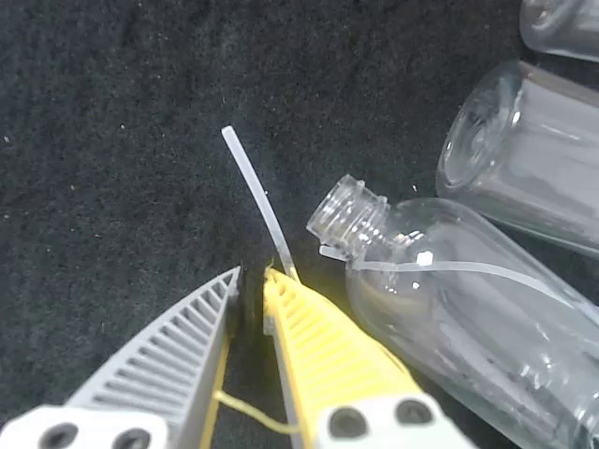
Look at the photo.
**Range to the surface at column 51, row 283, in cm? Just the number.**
13.4

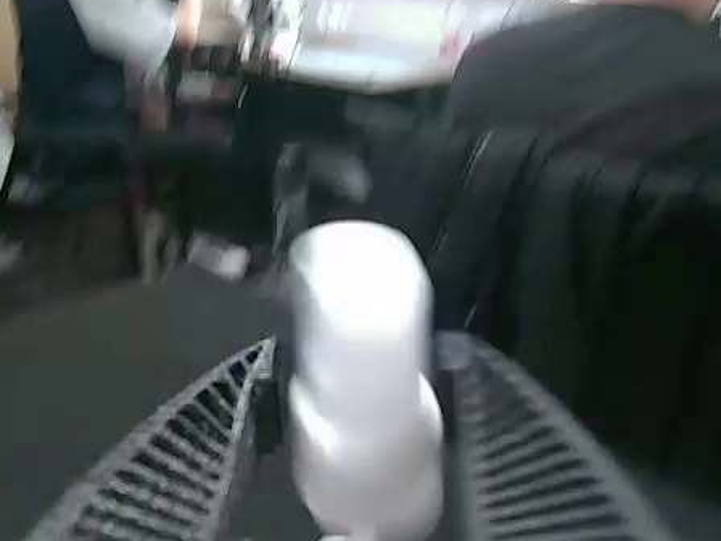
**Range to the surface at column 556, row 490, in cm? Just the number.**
9.3

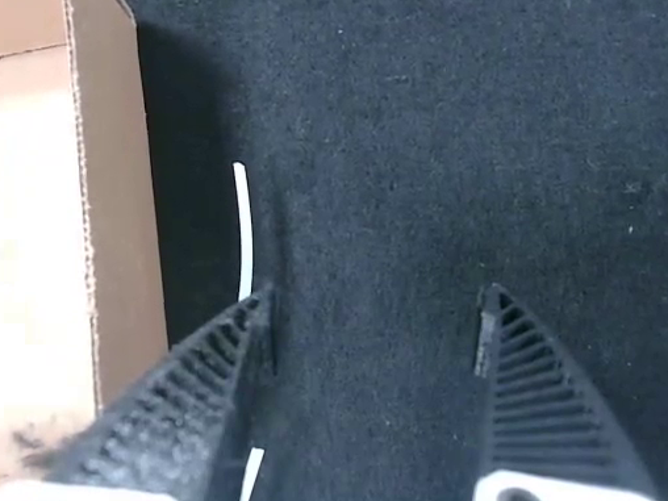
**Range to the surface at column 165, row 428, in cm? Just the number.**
9.2

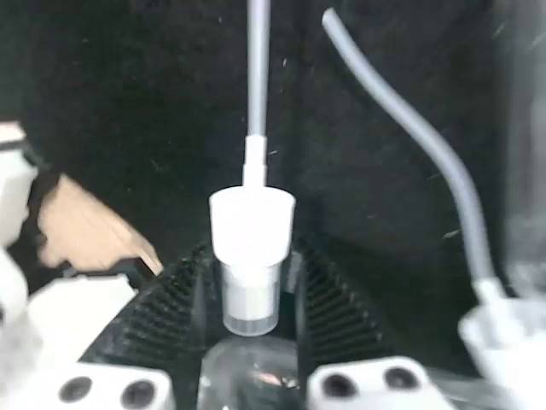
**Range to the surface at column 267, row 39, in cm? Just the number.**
11.6

